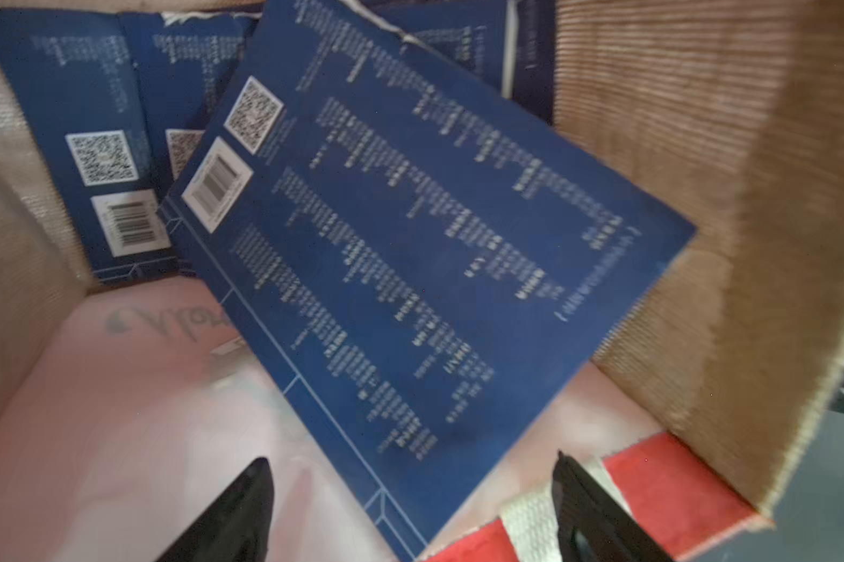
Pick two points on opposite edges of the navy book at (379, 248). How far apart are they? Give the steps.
Real span ≈ 18.8 cm
Edge pixels: (218, 109), (552, 397)
Span in the image = √((552 - 218)² + (397 - 109)²) = 441 px
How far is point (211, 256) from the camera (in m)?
0.179
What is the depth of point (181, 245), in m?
0.188
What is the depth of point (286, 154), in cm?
16.1
